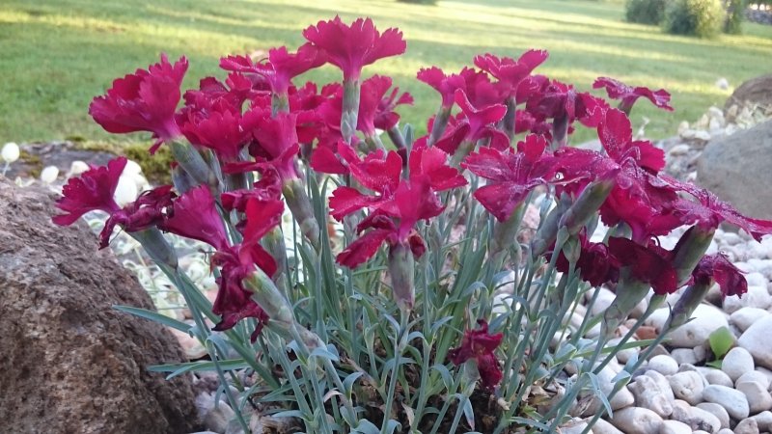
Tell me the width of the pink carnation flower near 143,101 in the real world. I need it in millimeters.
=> Roughly 31 millimeters.
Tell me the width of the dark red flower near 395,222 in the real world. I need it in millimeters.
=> Roughly 32 millimeters.
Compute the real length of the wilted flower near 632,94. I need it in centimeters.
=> 3.1 centimeters or so.
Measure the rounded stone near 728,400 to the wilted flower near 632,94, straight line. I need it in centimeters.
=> About 16.9 centimeters apart.
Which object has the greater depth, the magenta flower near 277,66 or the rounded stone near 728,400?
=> Probably the rounded stone.
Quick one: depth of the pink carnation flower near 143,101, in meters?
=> The depth is 0.354 meters.
